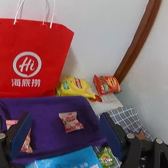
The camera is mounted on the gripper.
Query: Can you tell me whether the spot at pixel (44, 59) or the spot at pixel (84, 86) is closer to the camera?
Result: Closer: the spot at pixel (44, 59)
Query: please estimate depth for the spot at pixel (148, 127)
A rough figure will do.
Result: Approximately 0.55 metres.
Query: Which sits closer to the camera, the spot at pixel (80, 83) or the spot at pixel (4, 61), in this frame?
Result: The spot at pixel (4, 61) is closer.
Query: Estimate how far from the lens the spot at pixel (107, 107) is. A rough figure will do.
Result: Roughly 0.52 metres from the viewpoint.
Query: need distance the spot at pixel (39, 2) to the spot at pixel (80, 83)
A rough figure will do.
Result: About 0.38 metres.
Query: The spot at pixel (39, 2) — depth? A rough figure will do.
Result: Close to 0.25 metres.
